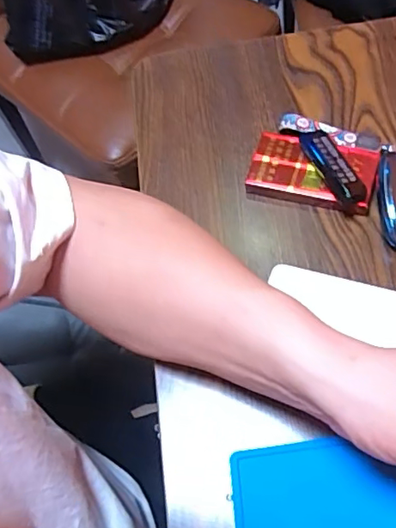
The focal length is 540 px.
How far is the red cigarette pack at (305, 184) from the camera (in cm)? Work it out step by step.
Endpoints: (249, 160), (375, 183)
Real size ≈ 10.5 cm
Size in pixels = √((375 − 249)² + (183 − 160)²) = 128 px
Distance from the camera = focal length × real size / size in pixels = 540 × 10.5 / 128 = 44.3 cm
